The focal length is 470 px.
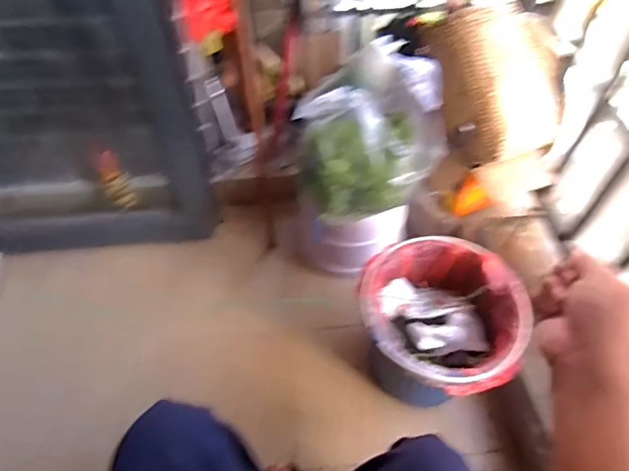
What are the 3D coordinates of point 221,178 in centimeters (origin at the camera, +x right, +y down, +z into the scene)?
(-24.2, -14.9, 122.0)

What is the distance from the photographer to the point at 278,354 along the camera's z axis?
1.190m

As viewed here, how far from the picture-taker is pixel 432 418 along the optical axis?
0.977 metres

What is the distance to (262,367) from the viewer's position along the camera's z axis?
1.173 meters

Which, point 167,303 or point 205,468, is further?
point 167,303

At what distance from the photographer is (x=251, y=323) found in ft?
4.076

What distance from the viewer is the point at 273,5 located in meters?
1.213

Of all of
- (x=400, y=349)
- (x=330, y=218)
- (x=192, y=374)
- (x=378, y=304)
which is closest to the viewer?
(x=400, y=349)

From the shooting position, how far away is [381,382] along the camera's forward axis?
1.047 metres

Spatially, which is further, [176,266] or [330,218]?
[176,266]

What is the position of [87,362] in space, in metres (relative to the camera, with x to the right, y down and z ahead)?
(-0.555, 0.309, 1.144)

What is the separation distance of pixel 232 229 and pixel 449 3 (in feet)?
2.600

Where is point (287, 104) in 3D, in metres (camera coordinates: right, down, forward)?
(-0.075, -0.361, 1.286)

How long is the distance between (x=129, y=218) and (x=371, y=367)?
0.719 metres

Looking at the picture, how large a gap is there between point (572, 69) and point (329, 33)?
0.614 m

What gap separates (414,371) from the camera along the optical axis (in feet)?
2.584

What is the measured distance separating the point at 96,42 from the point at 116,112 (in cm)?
15.6

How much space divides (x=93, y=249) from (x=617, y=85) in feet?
4.196

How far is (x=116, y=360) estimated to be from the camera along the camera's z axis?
1159 millimetres

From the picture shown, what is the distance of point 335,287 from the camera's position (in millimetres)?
1215

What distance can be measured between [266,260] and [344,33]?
0.621 metres

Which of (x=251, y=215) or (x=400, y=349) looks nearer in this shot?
(x=400, y=349)

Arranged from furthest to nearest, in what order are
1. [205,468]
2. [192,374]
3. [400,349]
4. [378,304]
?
1. [192,374]
2. [378,304]
3. [400,349]
4. [205,468]
